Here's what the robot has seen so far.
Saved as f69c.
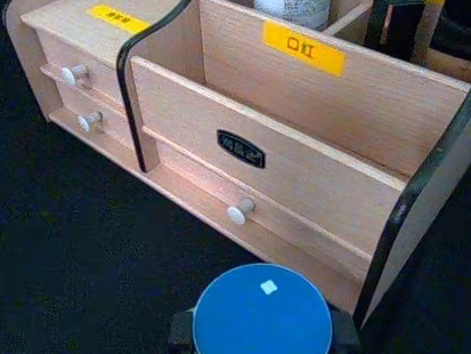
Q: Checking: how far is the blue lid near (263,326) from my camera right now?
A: 14.8 cm.
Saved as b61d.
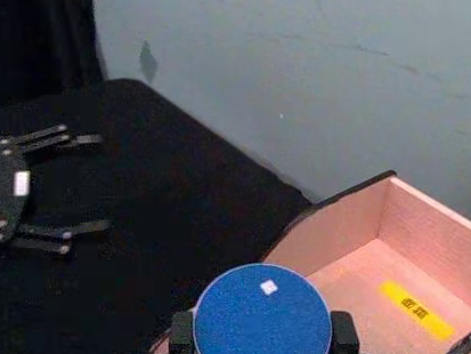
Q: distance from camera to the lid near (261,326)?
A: 15.0 cm.
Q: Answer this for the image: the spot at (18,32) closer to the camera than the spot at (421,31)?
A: No.
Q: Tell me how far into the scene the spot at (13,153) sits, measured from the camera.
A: 32.4 cm.
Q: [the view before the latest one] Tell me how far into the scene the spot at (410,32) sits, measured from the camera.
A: 22.1 cm.
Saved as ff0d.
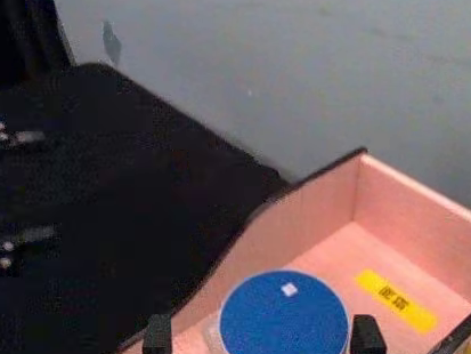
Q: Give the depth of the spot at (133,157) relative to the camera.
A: 54.0 cm.
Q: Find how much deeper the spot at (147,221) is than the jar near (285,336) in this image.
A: 27.5 cm.
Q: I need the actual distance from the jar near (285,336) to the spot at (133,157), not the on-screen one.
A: 40.2 cm.
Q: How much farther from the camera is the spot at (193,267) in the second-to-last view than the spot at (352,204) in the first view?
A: 23.7 cm.
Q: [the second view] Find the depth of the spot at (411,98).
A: 35.9 cm.
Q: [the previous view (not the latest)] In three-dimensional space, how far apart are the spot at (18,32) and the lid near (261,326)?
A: 86.7 cm.
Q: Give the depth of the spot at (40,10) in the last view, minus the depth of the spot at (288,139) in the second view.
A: 31.7 cm.
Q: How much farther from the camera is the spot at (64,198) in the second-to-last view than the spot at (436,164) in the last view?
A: 19.9 cm.
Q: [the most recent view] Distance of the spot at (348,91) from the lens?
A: 36.6 cm.
